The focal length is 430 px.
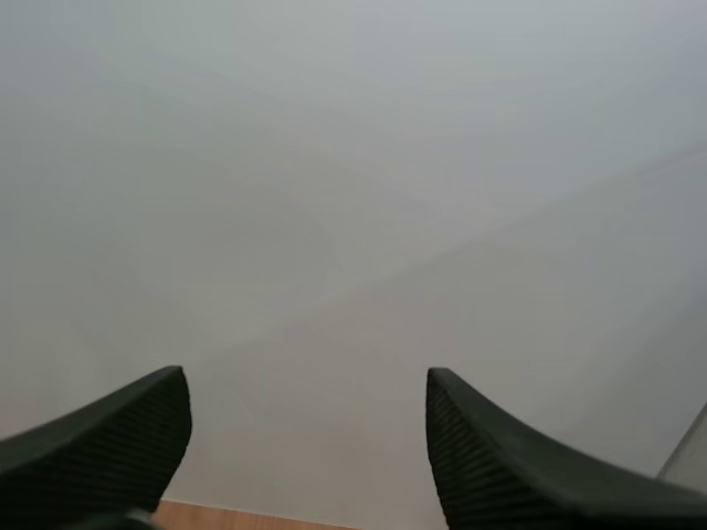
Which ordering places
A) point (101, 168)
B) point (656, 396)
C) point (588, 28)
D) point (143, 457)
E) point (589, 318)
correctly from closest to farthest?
point (143, 457), point (588, 28), point (101, 168), point (589, 318), point (656, 396)

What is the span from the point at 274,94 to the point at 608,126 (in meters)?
0.254

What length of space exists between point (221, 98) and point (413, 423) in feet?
1.208

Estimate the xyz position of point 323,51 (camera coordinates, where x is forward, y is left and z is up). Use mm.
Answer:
(305, 24, 156)

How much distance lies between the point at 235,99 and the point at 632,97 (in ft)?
0.971

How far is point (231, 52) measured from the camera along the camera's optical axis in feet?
1.006

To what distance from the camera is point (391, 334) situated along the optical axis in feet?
1.353

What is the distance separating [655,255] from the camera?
36.8 centimetres

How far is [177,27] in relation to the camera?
0.300m

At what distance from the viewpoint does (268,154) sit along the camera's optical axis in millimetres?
339

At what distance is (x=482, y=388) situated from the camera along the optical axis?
438 mm

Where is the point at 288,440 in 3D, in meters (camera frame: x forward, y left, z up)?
(0.484, 0.076, -0.194)

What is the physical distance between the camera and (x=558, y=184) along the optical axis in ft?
1.126

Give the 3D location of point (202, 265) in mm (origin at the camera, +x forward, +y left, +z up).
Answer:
(386, 139, 4)

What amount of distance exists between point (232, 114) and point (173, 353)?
0.818 feet

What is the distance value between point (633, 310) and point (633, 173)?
13.1 cm

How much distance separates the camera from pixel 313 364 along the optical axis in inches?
17.04

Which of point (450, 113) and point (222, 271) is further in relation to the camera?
point (222, 271)

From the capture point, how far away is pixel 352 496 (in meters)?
0.524

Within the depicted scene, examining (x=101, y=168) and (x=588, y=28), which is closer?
(x=588, y=28)

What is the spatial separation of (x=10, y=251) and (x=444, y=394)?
44.7cm

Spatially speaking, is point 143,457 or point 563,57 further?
point 563,57

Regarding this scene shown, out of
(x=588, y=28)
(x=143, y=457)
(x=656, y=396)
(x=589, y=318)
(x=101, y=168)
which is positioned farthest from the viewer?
(x=656, y=396)
